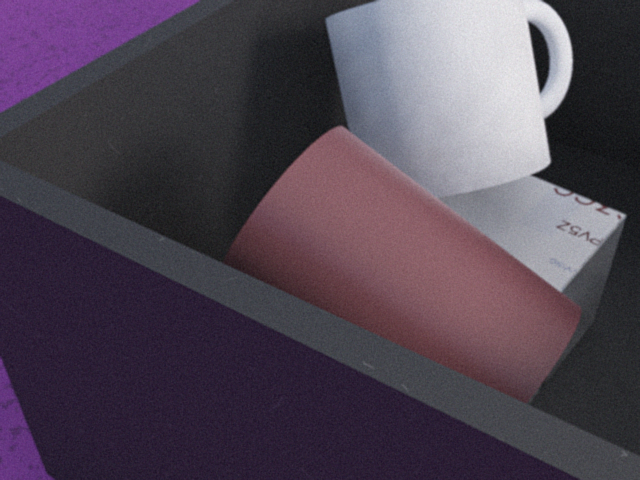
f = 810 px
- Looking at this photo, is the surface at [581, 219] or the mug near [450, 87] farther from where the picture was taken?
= surface at [581, 219]
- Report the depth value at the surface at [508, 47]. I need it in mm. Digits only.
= 317
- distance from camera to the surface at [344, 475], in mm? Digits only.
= 212
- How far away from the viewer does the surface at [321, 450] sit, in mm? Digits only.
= 211
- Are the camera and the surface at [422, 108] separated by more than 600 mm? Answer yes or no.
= no
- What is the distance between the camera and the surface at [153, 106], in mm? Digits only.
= 312
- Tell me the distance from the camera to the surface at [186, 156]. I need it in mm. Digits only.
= 341
